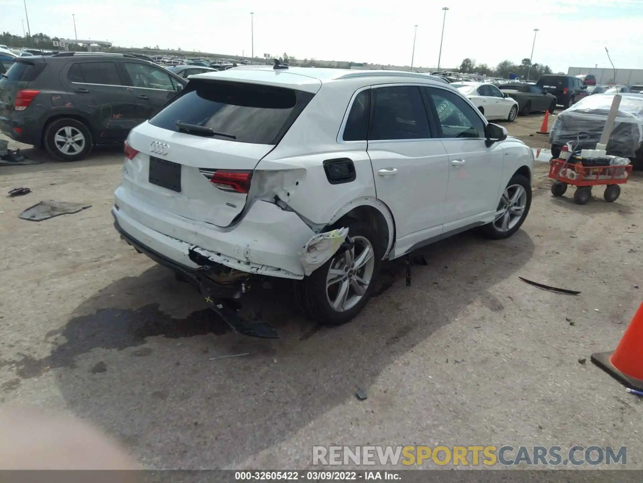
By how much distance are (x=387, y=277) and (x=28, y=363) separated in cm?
304

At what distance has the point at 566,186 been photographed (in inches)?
320

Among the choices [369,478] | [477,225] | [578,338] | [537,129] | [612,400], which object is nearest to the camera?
[369,478]

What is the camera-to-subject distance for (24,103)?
27.3 ft

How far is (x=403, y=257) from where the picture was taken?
17.1 ft

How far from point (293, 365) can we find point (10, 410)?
5.50 feet

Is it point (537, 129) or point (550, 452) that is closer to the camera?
point (550, 452)

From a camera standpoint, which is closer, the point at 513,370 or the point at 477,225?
the point at 513,370

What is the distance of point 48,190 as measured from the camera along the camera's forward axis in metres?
6.95

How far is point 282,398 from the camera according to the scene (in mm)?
2955

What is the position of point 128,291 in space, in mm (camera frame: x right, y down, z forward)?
(-1648, 428, 4125)

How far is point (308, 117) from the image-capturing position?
3.29 meters

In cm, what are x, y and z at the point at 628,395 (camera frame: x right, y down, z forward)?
(203, 102, 319)

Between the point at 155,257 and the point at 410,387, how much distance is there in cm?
197

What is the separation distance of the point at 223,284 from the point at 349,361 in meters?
1.02

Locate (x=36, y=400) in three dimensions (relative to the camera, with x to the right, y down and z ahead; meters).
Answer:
(-1.67, 0.93, 2.82)

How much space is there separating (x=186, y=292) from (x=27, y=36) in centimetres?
8712

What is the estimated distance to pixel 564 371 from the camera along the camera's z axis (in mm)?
3389

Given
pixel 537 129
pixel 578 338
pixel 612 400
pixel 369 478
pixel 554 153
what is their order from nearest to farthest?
pixel 369 478 < pixel 612 400 < pixel 578 338 < pixel 554 153 < pixel 537 129

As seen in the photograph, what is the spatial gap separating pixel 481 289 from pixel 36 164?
8.01 metres

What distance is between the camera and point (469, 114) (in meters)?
4.95

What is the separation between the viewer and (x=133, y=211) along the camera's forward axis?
363 centimetres
